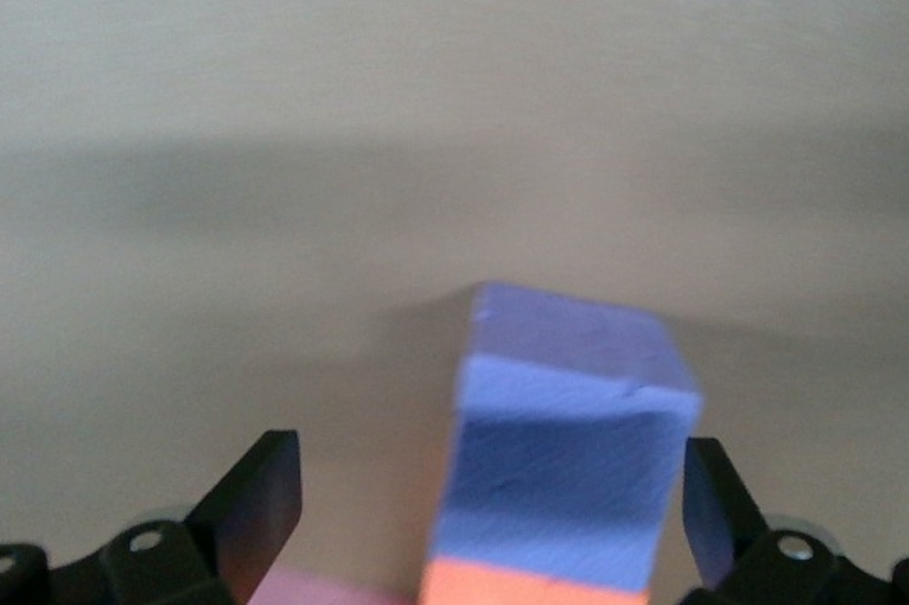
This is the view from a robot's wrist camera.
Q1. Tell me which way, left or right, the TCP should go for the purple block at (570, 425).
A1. right

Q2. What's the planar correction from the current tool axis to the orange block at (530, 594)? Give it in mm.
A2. right by 9 mm and down by 33 mm

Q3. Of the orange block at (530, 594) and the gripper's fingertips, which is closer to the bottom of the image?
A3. the orange block at (530, 594)

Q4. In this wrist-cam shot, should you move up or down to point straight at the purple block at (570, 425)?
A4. up

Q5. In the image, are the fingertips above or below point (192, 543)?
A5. above

